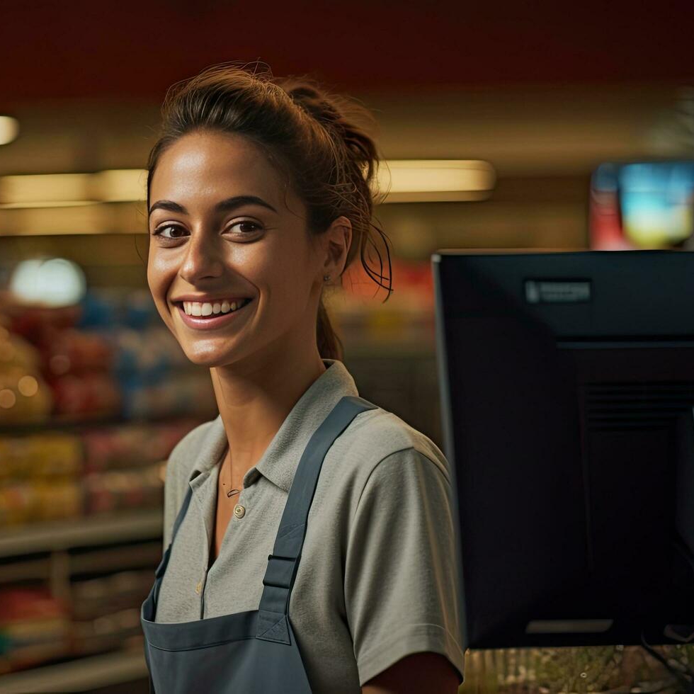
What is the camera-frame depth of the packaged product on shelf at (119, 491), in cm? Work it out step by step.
Edges: (83, 497), (163, 483)
Actual size across the view: about 27.6 cm
Size in the image = sqrt((163 - 83)^2 + (497 - 483)^2) = 81 px
Focal length: about 1110 px
Depth = focal length * actual size / size in the image = 1110 * 27.6 / 81 = 378.2 cm
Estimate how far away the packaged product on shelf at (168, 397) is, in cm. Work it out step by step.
Edges: (122, 396), (214, 396)
Actual size across the view: about 33.0 cm
Size in the image = 214 - 122 = 92 px
Depth = focal length * actual size / size in the image = 1110 * 33.0 / 92 = 398.2 cm
